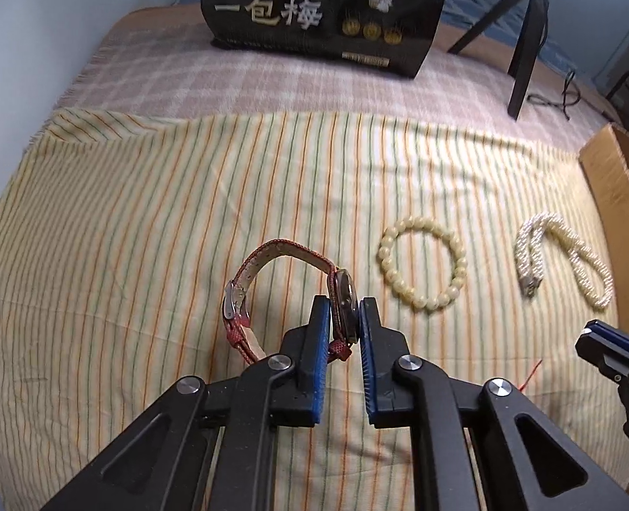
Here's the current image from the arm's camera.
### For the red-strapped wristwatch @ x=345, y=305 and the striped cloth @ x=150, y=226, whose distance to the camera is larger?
The striped cloth is farther.

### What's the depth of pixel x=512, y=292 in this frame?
Looks like 6.7 inches.

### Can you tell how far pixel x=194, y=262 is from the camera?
Close to 6.5 inches.

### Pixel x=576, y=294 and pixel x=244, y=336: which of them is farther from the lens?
That's pixel x=576, y=294.

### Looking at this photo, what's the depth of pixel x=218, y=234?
About 6.8 inches from the camera.

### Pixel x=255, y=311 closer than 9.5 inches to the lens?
Yes.

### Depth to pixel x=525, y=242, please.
Its depth is about 7.1 inches.

